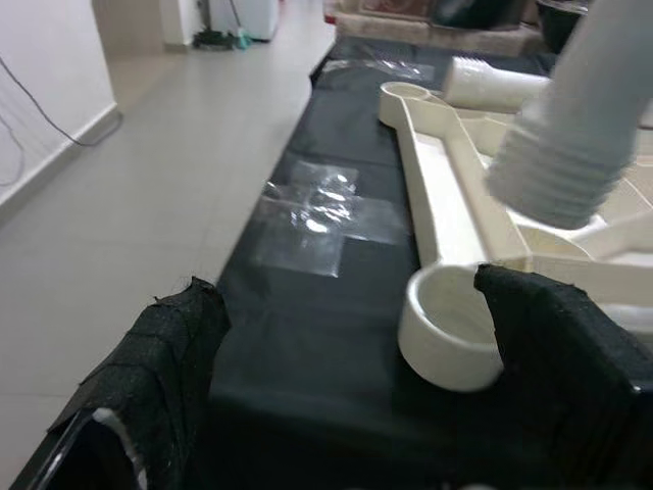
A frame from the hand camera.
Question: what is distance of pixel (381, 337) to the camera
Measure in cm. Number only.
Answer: 23.1

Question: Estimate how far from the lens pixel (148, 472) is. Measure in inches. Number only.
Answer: 2.5

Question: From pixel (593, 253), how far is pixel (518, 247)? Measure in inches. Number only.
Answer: 2.6

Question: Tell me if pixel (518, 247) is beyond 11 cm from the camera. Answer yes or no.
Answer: Yes

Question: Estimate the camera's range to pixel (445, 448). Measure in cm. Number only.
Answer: 18.7

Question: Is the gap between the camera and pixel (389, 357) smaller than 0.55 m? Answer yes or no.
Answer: Yes

